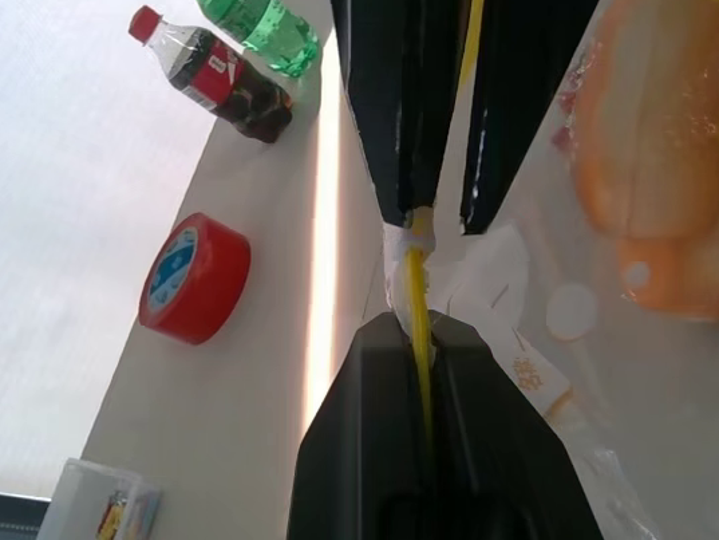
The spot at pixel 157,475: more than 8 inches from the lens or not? yep
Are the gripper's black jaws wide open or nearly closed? Nearly closed
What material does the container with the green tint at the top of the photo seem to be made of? Clear plastic
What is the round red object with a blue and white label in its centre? A roll of tape
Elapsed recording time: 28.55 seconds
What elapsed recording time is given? The elapsed recording time is 28.55 seconds.
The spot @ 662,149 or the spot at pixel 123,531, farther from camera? the spot at pixel 123,531
